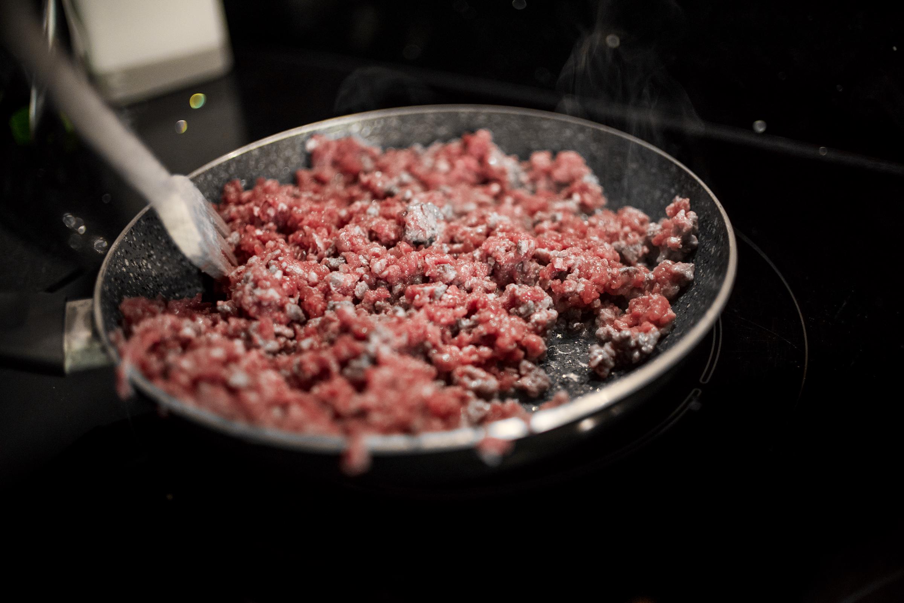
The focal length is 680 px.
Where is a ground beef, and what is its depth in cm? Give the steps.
Position in the image: (412, 293)
Edge pixels: (123, 342), (692, 238)
Apparent size = √((692 - 123)² + (342 - 238)²) = 578 px
Physical size ≈ 24.9 cm
Distance from the camera = focal length · physical size / apparent size = 680 · 24.9 / 578 = 29.3 cm
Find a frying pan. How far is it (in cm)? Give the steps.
Position in the image: (568, 353)
Edge pixels: (93, 312), (735, 267)
Apparent size = √((735 - 93)² + (312 - 267)²) = 644 px
Physical size ≈ 27.5 cm
Distance from the camera = focal length · physical size / apparent size = 680 · 27.5 / 644 = 29.0 cm
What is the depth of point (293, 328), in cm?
28.1
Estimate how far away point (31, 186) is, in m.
0.40
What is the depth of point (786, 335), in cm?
29.3
